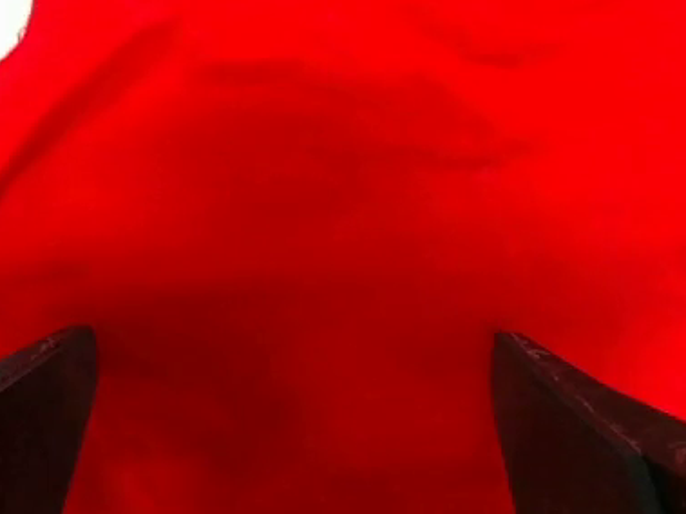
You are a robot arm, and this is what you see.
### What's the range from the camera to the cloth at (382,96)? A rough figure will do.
~6 in

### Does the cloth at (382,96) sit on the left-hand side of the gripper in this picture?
no

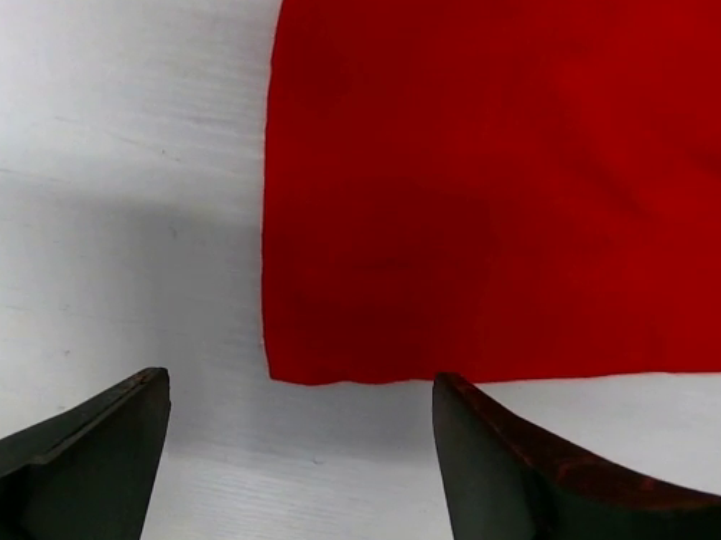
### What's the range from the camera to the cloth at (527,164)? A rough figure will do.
~5 in

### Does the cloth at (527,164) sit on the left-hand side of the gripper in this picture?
no

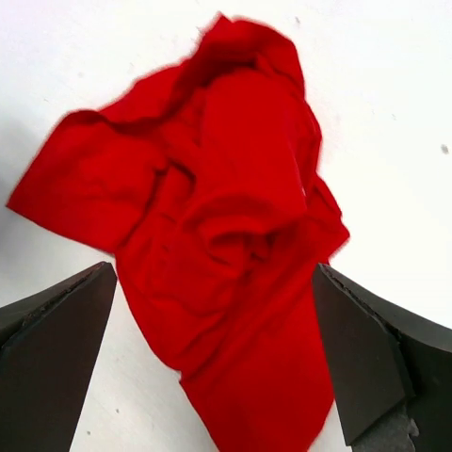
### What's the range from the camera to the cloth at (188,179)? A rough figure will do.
~14 in

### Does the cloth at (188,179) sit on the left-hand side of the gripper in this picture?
yes

